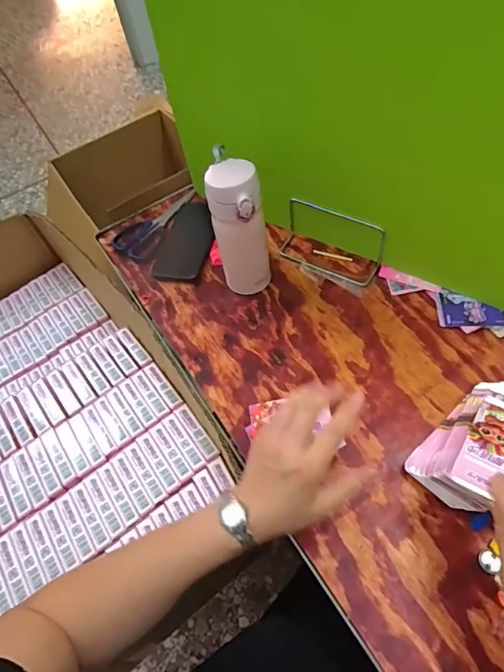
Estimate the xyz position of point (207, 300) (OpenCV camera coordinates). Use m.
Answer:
(-0.066, -0.053, 0.657)

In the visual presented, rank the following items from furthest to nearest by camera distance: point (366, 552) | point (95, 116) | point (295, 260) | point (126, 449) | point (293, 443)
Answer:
point (95, 116), point (295, 260), point (126, 449), point (366, 552), point (293, 443)

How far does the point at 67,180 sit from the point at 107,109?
117.6cm

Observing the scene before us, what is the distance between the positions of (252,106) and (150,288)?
358mm

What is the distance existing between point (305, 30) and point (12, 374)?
2.529 feet

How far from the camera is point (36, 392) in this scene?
2.221 feet

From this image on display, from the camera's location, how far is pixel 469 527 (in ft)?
1.483

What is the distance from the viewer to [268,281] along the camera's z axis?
65.5 centimetres

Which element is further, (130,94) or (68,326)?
(130,94)

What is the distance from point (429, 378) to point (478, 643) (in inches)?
10.64

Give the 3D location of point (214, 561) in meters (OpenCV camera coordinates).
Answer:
(-0.032, 0.191, 0.373)

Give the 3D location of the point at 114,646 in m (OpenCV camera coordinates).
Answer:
(-0.113, 0.255, 0.362)

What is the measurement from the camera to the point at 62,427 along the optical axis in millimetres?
639

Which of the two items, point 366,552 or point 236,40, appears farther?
point 236,40

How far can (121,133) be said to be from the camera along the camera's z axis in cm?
113.1

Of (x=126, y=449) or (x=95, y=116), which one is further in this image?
(x=95, y=116)

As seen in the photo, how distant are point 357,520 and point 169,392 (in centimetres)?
31.1

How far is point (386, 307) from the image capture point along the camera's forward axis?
2.008 feet

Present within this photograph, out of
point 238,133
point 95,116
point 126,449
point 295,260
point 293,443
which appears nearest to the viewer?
point 293,443

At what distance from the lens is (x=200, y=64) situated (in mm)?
655

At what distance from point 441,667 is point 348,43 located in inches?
35.06

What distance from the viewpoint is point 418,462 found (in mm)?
478

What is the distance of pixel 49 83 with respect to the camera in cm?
210.4
